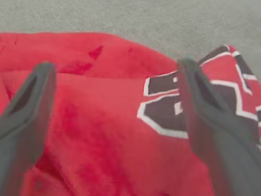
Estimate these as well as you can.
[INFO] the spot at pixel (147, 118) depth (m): 0.145
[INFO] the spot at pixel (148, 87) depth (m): 0.180
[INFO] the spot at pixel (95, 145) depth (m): 0.144
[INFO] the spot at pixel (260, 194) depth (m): 0.065
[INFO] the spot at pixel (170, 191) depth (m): 0.138
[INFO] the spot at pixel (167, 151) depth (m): 0.139
